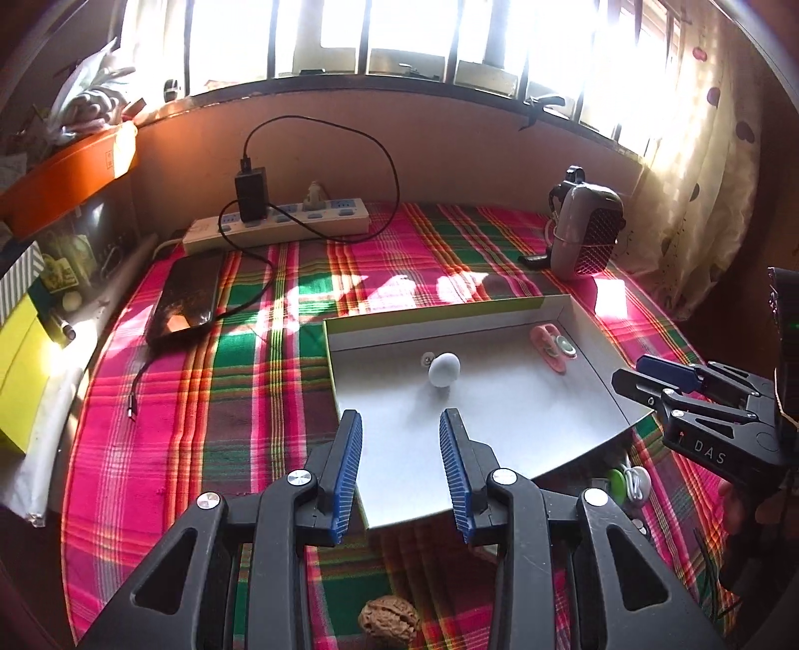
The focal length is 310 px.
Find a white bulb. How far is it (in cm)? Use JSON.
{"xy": [444, 369], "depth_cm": 21.6}
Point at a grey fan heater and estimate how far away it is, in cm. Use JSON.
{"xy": [587, 230], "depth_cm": 30.4}
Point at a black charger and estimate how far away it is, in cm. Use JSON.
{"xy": [251, 195], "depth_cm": 33.0}
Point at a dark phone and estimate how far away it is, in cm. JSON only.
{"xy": [187, 300], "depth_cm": 25.6}
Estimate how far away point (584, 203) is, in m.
0.290
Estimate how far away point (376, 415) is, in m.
0.207
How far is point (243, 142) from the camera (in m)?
0.355
